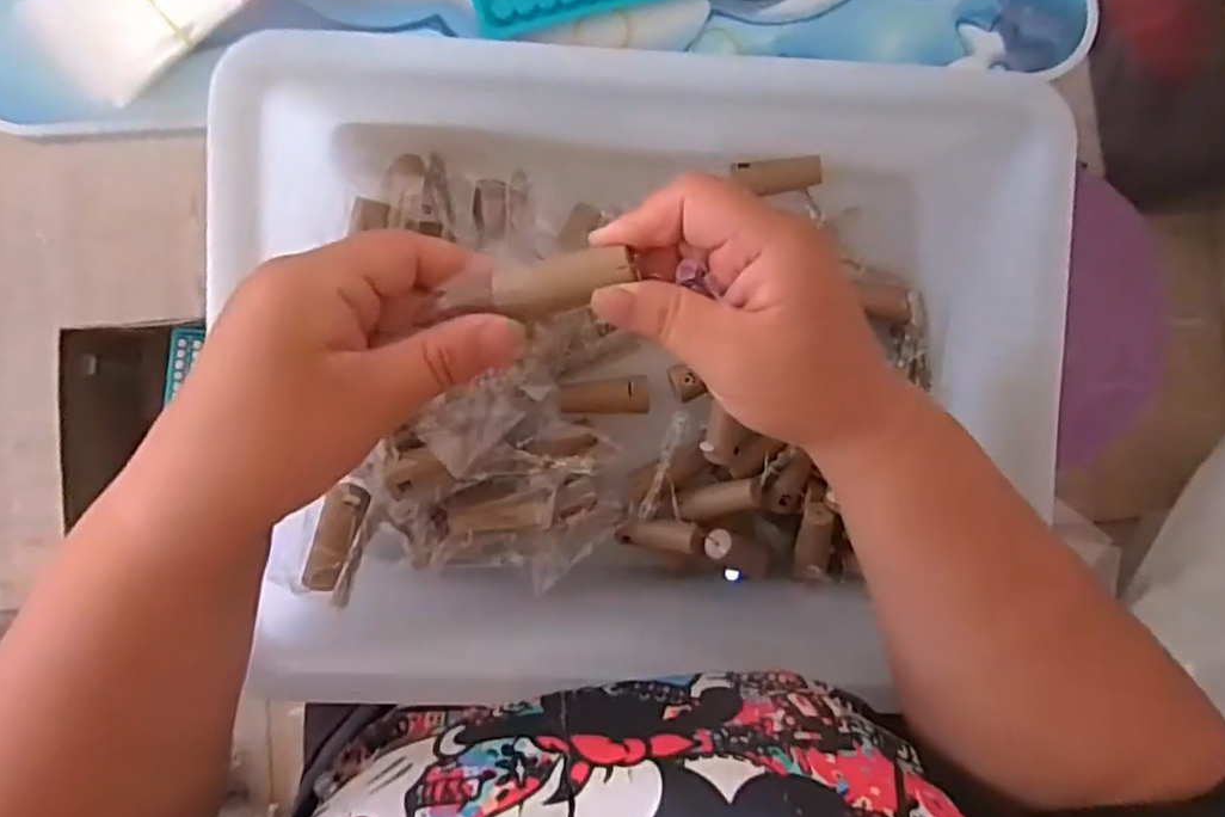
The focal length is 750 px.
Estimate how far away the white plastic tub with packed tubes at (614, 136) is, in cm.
37.1
